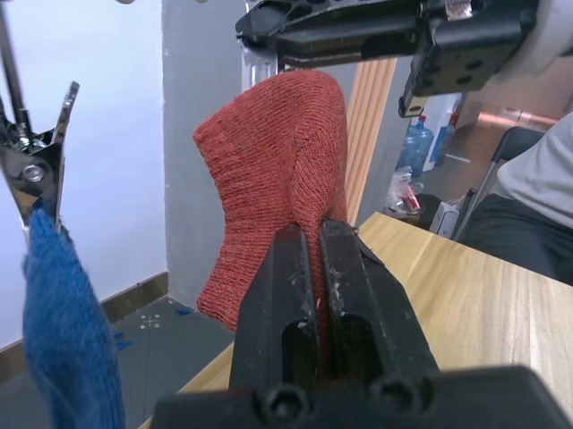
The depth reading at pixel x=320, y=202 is 4 inches.
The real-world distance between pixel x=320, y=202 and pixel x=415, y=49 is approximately 3 inches.
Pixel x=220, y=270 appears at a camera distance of 5 inches.
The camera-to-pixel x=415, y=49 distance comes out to 5 inches.
